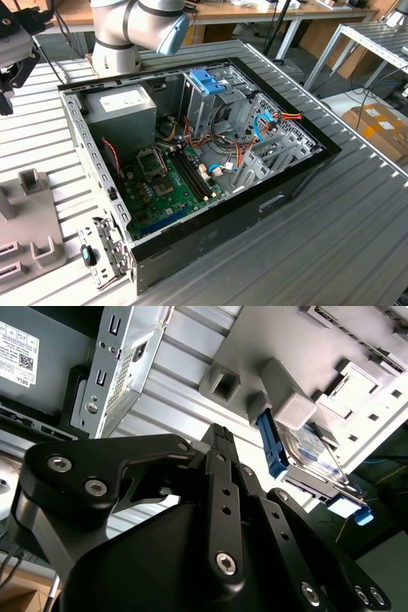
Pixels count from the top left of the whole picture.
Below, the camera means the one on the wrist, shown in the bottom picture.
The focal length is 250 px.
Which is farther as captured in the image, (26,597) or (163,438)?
(26,597)

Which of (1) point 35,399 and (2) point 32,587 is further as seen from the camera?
(2) point 32,587

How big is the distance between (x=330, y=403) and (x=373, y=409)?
0.244 feet

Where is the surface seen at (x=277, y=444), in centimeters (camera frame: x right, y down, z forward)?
(7.6, -1.3, 25.7)

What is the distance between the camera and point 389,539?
1.603 meters

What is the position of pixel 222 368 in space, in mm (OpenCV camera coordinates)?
(24, -114, 320)

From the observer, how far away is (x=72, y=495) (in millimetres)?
67

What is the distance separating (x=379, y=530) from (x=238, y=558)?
1.964m

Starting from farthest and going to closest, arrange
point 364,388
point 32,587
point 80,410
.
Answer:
point 32,587
point 364,388
point 80,410

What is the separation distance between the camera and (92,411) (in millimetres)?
197

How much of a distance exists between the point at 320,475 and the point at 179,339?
23.5 centimetres

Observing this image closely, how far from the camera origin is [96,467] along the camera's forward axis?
0.079 m

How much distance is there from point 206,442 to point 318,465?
0.522 ft

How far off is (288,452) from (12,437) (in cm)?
44.2

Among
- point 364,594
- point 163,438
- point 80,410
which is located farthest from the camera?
point 80,410

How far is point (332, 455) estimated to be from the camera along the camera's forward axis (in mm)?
314

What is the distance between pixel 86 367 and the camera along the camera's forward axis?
189mm

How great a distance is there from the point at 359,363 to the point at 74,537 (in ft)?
1.219

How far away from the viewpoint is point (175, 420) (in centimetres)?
38.7

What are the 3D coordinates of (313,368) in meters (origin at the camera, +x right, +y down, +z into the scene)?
(0.144, -0.116, 0.327)

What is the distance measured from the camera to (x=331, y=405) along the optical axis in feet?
1.122

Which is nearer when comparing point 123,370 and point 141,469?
point 141,469

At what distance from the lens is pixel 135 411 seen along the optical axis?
382 millimetres
